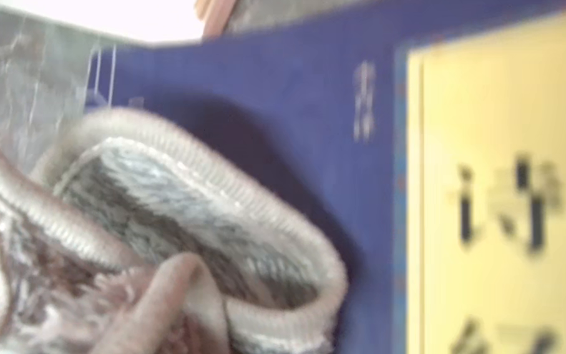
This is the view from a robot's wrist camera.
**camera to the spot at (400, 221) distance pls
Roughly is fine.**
98 millimeters

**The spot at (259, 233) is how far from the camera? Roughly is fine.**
89 millimeters

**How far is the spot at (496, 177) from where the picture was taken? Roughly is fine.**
97 millimeters

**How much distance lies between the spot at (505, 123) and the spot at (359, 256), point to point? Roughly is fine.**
36 millimeters

